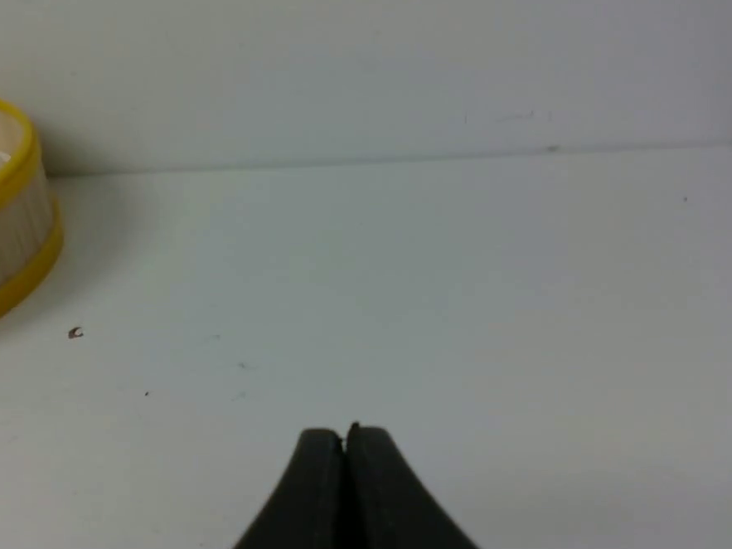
Which has more distance from the camera: point (496, 539) or point (374, 202)?

Point (374, 202)

I want to know how far point (374, 202) is from point (610, 506).

Roughly 255 millimeters

How far is it from point (464, 244) over to point (631, 211)?

Roughly 111 millimeters

nearer the camera? point (610, 506) or point (464, 244)

Point (610, 506)

how far past point (283, 396) is point (631, 211), depth-wise

Roughly 137 millimeters

Estimate the camera's range to point (688, 225).

Roughly 472 millimeters

Give the 3D distance separating point (688, 225) and point (496, 539).

Roughly 270 millimeters

